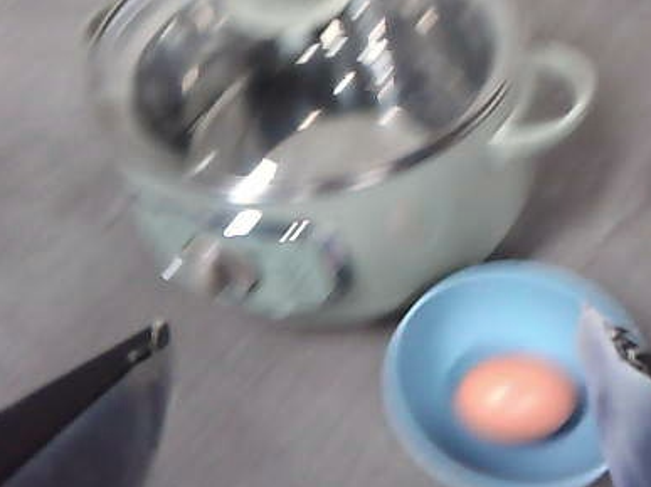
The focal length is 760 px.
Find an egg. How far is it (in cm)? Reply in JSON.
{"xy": [517, 398], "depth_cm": 37.3}
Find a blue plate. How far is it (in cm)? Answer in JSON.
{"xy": [495, 308], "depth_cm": 40.9}
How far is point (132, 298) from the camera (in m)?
0.485
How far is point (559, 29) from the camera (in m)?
0.598
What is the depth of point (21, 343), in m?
0.472
